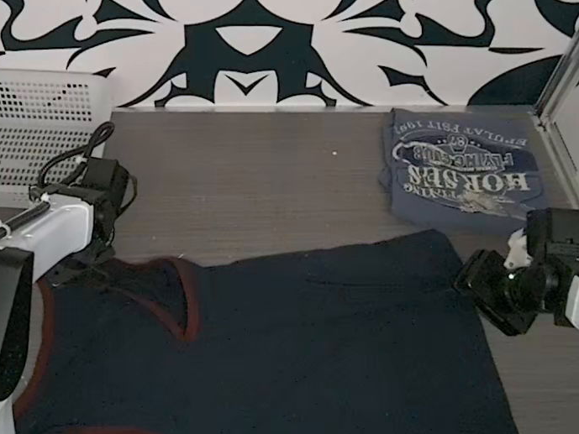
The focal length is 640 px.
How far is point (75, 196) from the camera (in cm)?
72.0
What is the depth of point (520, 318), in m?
0.83
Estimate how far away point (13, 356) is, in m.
0.55
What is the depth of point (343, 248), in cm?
104.9
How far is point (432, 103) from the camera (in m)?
1.28
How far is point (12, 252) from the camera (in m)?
0.54
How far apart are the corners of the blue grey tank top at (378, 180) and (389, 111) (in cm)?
16.5
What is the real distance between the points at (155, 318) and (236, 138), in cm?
41.8
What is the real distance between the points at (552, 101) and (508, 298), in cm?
60.7
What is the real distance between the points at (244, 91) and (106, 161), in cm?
47.6
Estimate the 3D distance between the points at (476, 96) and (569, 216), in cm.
57.1
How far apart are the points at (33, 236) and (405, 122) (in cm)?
77.9
